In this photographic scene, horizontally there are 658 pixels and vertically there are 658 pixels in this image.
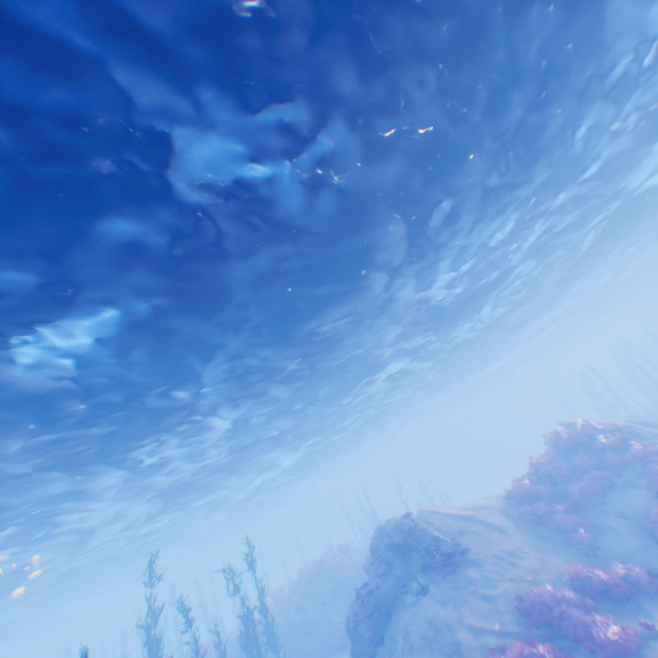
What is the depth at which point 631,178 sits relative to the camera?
16938 millimetres

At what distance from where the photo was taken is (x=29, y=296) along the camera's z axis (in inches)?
296

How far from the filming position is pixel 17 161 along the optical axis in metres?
5.58

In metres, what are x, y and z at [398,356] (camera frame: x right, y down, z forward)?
(4.74, 1.86, 22.48)

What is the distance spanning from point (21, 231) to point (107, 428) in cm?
950

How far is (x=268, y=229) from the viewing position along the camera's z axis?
9.08 metres

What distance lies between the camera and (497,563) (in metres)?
12.3

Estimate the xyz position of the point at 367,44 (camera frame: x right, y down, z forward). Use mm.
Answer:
(770, -5677, 6570)

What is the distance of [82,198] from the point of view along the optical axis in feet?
21.2

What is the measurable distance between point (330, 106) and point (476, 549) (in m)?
16.1

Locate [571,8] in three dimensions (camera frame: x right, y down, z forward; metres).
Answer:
(5.85, -7.73, 7.95)

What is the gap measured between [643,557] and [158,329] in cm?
1781

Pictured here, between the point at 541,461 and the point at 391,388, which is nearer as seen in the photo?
the point at 541,461

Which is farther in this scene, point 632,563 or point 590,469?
point 590,469

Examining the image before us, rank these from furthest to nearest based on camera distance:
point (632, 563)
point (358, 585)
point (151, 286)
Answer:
1. point (358, 585)
2. point (632, 563)
3. point (151, 286)

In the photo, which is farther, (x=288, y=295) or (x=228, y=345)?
(x=228, y=345)

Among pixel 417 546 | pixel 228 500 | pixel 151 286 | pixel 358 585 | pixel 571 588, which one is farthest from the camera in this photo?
pixel 228 500

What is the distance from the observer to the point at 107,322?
9086 mm

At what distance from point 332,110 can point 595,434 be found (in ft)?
60.4

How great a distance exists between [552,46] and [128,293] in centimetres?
1281

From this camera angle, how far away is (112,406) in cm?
1227

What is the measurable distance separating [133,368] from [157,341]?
1503 millimetres

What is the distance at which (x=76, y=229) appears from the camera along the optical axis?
6844 mm
